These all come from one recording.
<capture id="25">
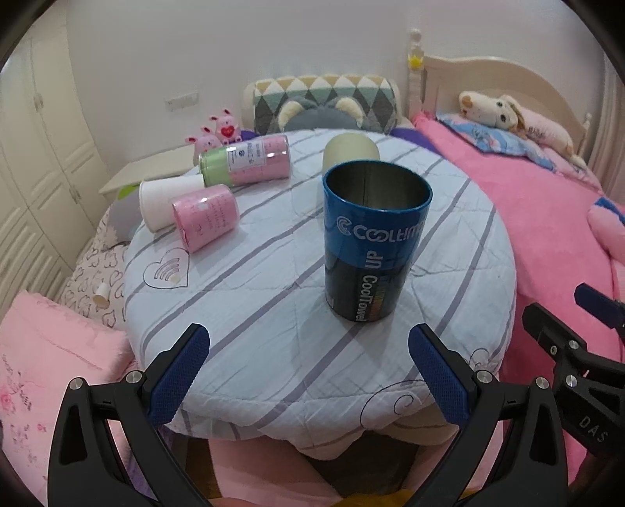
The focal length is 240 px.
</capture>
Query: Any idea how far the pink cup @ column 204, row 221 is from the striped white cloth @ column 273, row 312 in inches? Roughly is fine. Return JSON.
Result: {"result_in": 5}
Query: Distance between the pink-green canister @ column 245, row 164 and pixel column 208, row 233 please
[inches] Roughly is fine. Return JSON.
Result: {"result_in": 5}
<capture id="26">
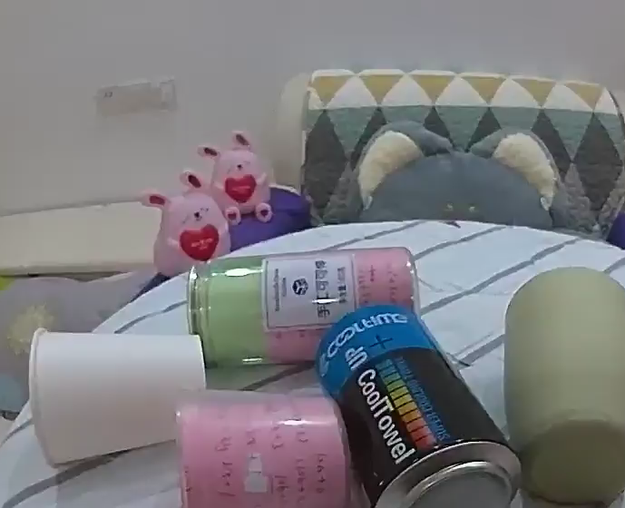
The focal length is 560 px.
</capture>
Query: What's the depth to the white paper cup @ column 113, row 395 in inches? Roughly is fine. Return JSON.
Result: {"result_in": 10}
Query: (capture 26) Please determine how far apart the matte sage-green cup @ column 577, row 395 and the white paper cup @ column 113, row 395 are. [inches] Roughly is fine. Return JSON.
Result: {"result_in": 8}
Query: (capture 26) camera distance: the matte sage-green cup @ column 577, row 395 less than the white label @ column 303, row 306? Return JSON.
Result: {"result": true}
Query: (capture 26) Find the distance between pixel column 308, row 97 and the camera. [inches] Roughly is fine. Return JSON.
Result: {"result_in": 45}
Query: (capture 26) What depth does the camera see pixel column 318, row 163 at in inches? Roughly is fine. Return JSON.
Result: {"result_in": 44}
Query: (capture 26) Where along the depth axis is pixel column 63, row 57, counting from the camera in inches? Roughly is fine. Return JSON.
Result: {"result_in": 54}
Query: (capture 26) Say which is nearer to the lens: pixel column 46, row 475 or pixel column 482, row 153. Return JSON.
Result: {"result": "pixel column 46, row 475"}
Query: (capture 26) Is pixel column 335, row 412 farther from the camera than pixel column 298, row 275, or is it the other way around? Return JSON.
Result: {"result": "pixel column 298, row 275"}
